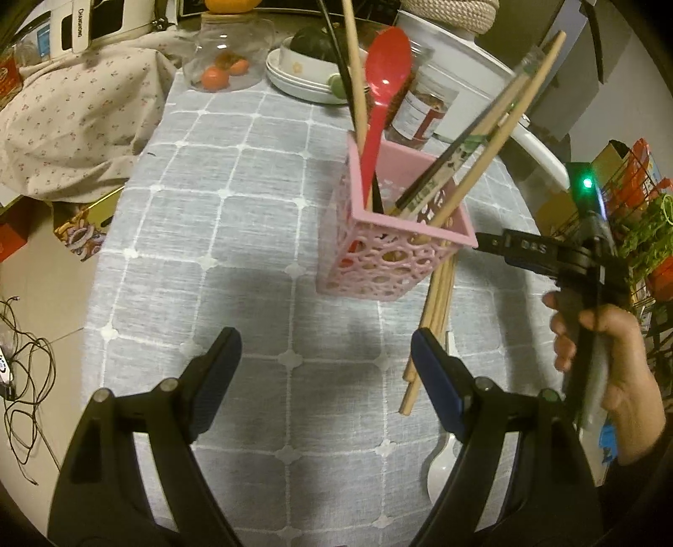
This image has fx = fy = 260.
Subtracting the depth of the point at (238, 455) from that of the point at (181, 277) gives 4.7cm.
In this image, the depth of the point at (226, 306) is roughly 17.8cm.
Of the point at (291, 289) and the point at (245, 340), the one sitting further away is the point at (291, 289).
In this image, the depth of the point at (149, 252) is roughly 17.8cm.
As the crow flies, the point at (149, 252) to the point at (181, 277) is 3.9cm.
